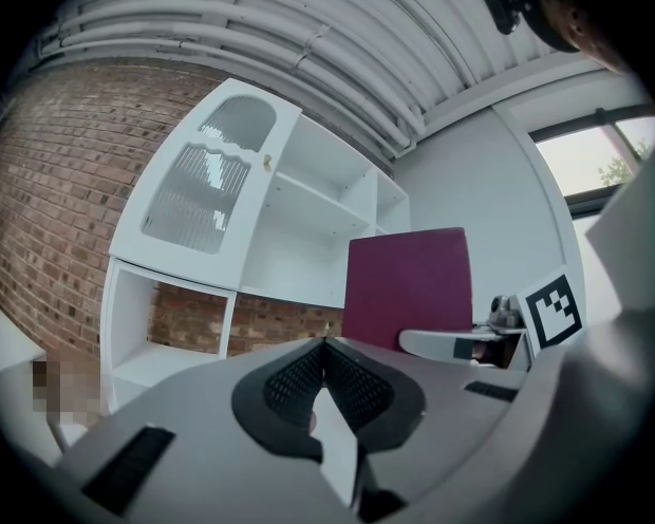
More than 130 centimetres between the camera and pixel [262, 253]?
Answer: Nope.
